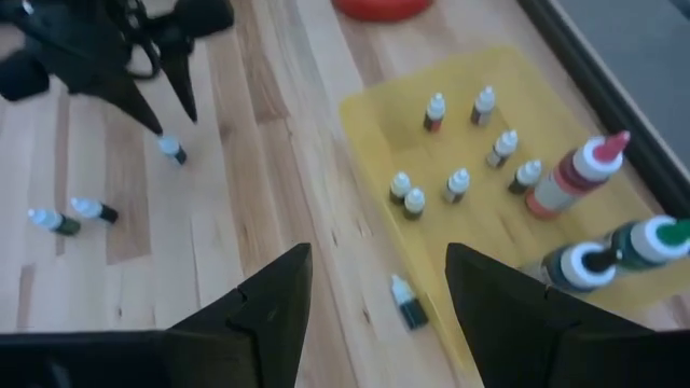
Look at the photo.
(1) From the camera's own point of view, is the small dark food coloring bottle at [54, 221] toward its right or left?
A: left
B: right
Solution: A
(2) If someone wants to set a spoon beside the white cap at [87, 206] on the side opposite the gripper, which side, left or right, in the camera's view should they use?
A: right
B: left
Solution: B
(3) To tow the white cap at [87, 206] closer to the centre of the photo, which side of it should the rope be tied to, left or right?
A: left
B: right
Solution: B
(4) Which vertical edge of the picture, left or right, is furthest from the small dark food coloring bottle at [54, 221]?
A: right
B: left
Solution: A
